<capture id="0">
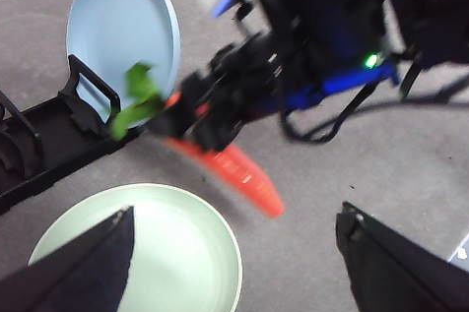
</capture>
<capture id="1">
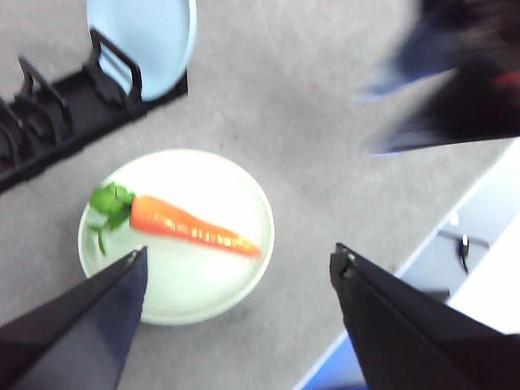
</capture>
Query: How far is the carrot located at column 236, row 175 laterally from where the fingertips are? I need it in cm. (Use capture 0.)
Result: 0.1 cm to the left
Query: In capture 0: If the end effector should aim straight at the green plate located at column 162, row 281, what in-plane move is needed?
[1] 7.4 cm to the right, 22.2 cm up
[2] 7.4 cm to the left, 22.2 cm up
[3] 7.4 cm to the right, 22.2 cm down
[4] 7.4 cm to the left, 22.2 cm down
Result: 4
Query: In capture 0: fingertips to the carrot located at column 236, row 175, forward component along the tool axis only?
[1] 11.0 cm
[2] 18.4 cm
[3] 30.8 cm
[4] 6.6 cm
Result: 3
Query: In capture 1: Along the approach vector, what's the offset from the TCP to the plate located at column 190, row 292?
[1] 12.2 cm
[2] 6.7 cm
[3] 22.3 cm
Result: 3
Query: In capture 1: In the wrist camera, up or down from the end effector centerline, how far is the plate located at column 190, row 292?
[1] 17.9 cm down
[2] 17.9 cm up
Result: 1
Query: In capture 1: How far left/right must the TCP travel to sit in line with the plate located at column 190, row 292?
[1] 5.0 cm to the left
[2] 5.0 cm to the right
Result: 1
